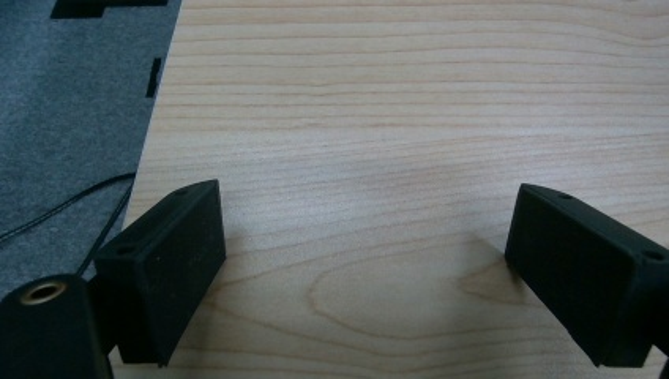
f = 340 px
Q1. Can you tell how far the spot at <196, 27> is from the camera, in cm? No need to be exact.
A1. Approximately 15 cm.

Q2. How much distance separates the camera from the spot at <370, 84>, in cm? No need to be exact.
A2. Approximately 13 cm.

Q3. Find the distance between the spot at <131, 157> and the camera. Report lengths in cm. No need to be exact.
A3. Approximately 90 cm.

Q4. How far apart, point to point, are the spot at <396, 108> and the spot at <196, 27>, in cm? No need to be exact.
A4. Approximately 9 cm.

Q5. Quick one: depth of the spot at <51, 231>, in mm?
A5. Approximately 829 mm.

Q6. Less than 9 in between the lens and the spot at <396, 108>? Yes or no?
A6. Yes.

